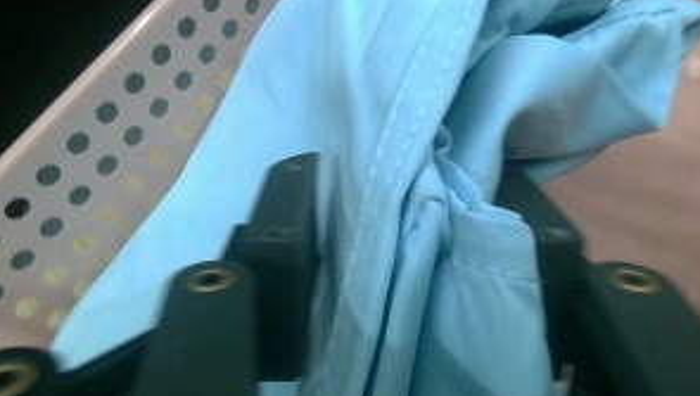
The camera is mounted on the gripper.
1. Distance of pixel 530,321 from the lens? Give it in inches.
3.0 inches
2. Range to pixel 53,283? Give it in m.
0.198 metres
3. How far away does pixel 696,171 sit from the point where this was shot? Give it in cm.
18.3 centimetres
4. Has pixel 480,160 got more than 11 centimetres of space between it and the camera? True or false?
false
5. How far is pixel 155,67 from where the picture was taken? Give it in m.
0.192 metres
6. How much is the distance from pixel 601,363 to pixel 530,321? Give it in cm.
1.3 centimetres
